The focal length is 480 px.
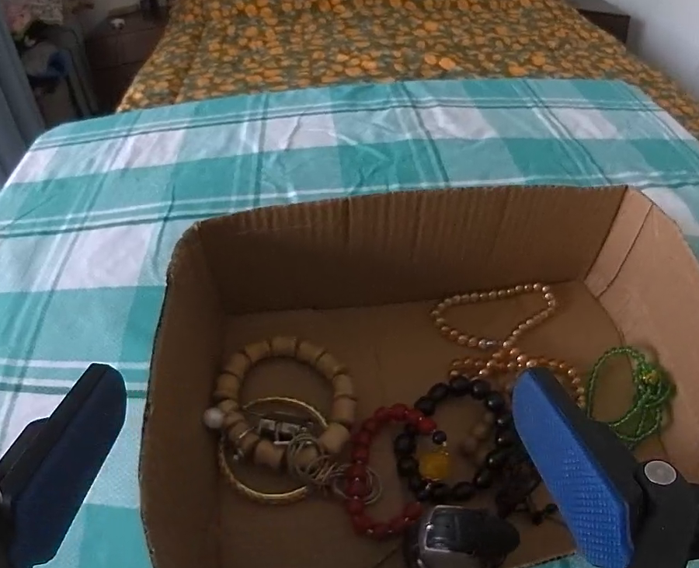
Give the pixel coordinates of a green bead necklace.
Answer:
[631,388]

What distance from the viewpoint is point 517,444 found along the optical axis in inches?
9.72

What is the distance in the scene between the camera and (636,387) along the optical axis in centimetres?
26.5

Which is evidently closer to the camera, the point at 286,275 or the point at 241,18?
the point at 286,275

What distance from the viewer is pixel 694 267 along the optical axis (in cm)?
23.3

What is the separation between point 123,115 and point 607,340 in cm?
60.7

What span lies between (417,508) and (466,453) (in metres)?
0.046

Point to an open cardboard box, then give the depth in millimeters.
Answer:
[398, 249], 296 millimeters

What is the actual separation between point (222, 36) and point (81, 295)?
1487mm

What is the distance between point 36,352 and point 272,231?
0.212 meters

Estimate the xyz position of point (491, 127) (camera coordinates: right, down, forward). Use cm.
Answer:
(16.3, -17.4, 50.6)

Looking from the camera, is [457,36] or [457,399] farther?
[457,36]

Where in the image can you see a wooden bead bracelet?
(290, 365)

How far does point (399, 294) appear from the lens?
1.079 ft

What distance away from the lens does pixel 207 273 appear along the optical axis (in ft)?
0.931

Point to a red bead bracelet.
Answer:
(359,458)

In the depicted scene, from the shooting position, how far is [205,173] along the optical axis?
45.1 centimetres

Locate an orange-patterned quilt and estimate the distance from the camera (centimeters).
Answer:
(383, 23), 155.4 centimeters

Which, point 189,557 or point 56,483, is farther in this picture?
point 189,557

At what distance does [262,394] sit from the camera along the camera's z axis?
0.939ft

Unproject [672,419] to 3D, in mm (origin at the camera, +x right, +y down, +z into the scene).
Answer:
(205, 91, 246)

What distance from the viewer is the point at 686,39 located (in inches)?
67.98

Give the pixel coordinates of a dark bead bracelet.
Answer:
[468,443]
